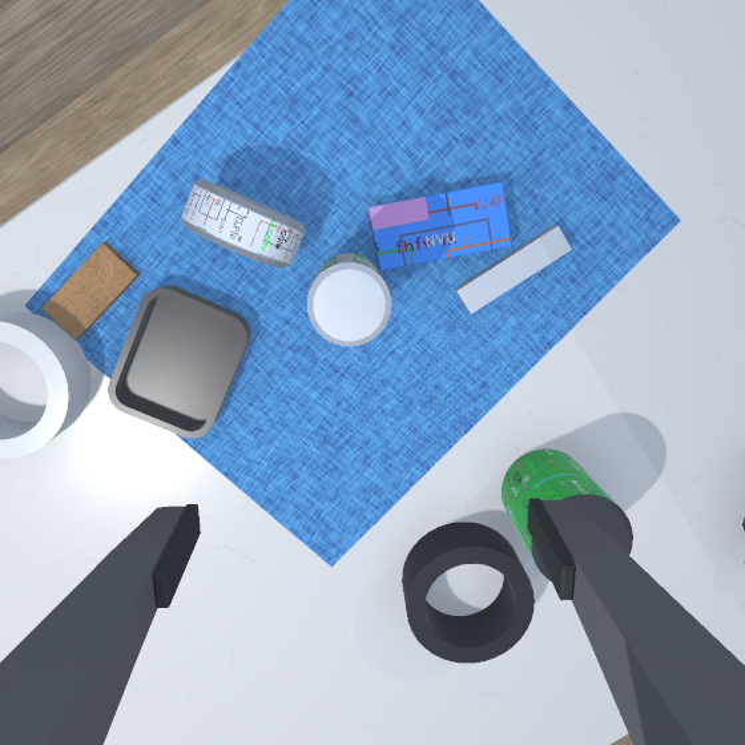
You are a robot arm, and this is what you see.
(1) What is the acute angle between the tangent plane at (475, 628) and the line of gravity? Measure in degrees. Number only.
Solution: 0
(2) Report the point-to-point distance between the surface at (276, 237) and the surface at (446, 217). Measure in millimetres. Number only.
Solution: 137
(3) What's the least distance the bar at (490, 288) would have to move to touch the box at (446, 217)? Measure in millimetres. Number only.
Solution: 7
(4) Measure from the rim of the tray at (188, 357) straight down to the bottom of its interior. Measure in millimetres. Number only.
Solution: 17
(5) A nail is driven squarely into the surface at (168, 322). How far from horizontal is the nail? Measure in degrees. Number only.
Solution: 90
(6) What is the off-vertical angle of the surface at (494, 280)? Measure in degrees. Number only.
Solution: 90
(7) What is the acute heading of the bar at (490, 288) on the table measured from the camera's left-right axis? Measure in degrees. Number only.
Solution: 33
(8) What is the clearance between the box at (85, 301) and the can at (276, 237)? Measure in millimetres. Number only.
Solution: 65
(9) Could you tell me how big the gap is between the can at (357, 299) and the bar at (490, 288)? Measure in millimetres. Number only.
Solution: 59
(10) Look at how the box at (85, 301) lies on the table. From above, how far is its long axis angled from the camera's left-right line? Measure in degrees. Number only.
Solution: 45
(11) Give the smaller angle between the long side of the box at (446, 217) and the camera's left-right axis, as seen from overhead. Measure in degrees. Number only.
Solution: 11
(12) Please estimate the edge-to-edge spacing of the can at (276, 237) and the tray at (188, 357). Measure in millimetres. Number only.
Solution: 52
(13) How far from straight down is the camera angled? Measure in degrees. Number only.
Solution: 12
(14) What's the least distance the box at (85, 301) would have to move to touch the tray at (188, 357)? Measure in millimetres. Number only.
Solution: 16
